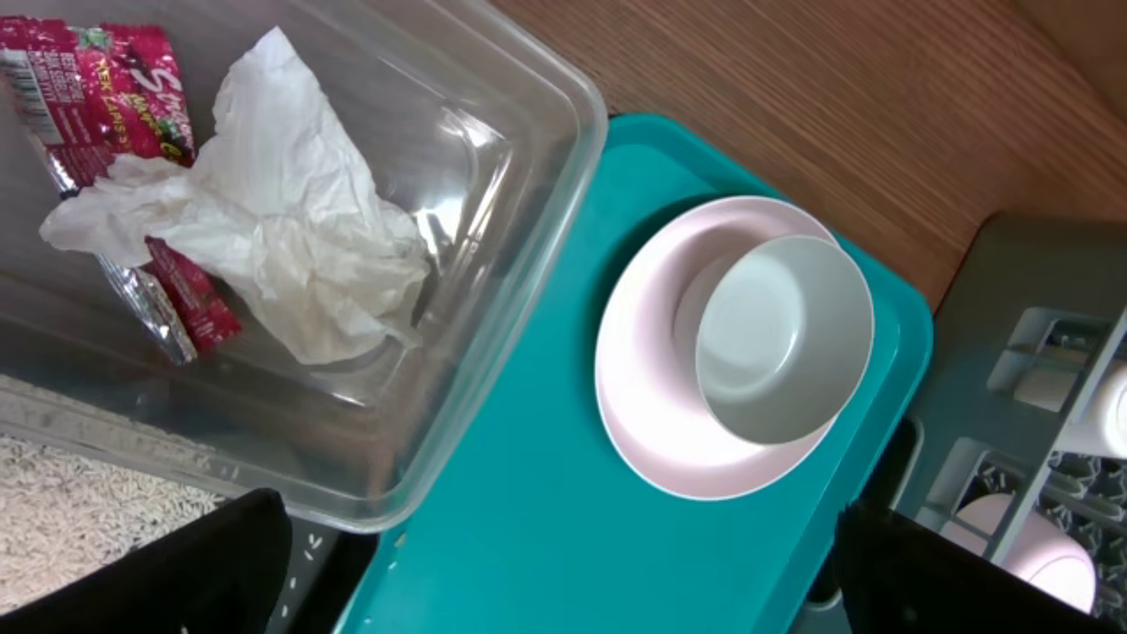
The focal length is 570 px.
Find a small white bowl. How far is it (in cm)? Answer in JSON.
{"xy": [784, 333], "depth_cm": 37.0}
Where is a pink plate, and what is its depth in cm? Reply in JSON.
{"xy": [675, 446], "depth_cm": 35.9}
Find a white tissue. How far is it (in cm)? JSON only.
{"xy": [275, 213], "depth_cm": 24.1}
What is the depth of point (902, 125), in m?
0.381
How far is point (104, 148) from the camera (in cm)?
21.7
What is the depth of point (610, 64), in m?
0.310
